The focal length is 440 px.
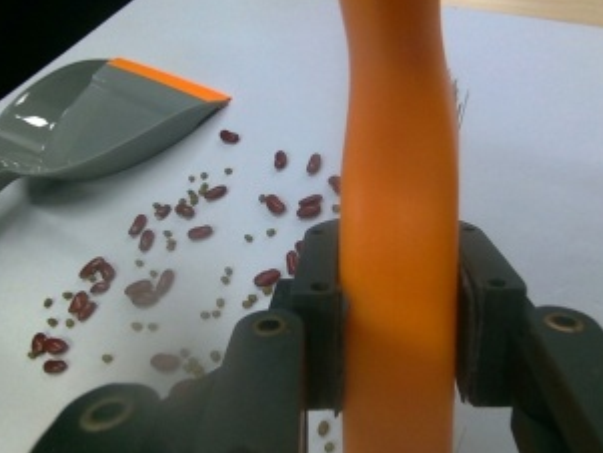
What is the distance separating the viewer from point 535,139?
0.238 meters

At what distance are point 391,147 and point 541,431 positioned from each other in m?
0.052

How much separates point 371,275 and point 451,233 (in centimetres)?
1.7

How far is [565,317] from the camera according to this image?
0.067 meters

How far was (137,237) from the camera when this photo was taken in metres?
0.299

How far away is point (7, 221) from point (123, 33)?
0.255 metres

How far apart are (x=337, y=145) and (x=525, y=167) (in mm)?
118

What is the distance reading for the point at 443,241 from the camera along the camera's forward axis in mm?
78

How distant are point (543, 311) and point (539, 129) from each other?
212mm

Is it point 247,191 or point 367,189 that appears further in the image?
point 247,191

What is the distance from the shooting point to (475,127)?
25.8 cm

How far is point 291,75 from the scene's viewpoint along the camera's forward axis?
0.352m

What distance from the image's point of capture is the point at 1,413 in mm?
252

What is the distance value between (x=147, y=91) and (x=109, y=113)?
3.9cm

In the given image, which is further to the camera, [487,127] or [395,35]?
[487,127]

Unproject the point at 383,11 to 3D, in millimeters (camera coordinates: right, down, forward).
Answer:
(15, -38, 76)

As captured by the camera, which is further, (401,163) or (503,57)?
(503,57)

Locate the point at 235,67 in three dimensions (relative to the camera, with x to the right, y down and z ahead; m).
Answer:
(-0.056, -0.139, 0.387)

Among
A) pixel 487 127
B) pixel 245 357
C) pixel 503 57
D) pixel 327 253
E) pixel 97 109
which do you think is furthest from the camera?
pixel 97 109

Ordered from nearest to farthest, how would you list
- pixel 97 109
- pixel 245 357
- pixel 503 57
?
1. pixel 245 357
2. pixel 503 57
3. pixel 97 109

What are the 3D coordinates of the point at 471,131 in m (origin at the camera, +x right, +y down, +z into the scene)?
(0.105, -0.059, 0.258)

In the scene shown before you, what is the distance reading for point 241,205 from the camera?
28.5cm

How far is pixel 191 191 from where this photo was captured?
1.002ft
